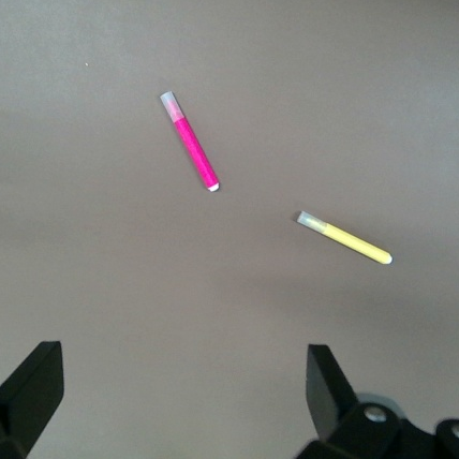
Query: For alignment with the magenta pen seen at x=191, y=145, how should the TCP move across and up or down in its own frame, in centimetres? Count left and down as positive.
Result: (1.8, -9.0)
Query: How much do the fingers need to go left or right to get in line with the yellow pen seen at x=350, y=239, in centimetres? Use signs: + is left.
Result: -18.3
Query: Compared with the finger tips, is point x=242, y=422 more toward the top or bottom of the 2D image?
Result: bottom
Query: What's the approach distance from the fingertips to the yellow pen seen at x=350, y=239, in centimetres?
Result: 36.2
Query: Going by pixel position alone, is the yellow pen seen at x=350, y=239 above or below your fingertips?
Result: above
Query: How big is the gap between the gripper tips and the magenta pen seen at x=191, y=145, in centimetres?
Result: 37.2
